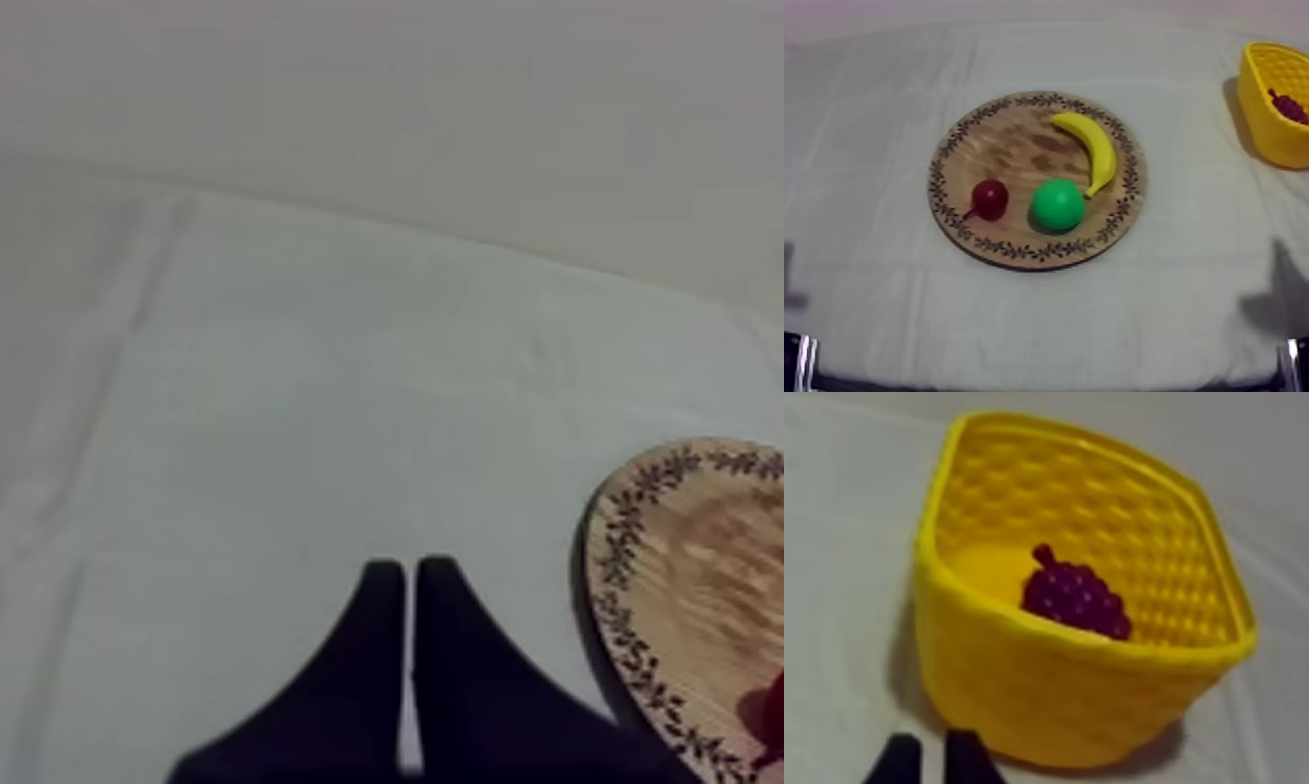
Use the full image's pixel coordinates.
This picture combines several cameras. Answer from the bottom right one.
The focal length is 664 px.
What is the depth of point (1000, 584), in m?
0.46
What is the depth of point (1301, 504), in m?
0.66
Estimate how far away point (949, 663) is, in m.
0.31
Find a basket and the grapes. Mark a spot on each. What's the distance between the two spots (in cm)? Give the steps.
Basket: pixel (1050, 689), depth: about 29.6 cm
Grapes: pixel (1075, 600), depth: about 39.0 cm
Difference in the image plane: about 5.0 cm
Depth difference = 39.0 - 29.6 = 9.4 cm
Straight-line distance = sqrt(difference in the image plane^2 + depth difference^2) = sqrt(5.0^2 + 9.4^2) = 10.6 cm
